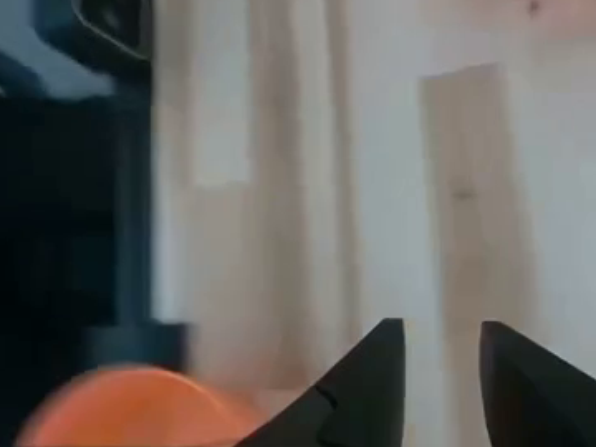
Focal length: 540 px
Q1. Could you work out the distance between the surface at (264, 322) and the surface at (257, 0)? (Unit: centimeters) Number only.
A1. 16.6

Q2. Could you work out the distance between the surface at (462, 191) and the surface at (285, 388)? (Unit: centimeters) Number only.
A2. 11.8

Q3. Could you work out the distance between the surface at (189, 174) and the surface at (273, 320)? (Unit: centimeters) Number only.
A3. 8.8

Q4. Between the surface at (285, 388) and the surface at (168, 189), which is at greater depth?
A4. surface at (168, 189)

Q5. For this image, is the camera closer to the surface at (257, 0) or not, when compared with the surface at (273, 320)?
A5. nope

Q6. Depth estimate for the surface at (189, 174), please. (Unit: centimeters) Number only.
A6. 28.5

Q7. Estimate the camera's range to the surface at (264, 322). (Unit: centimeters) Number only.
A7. 25.2

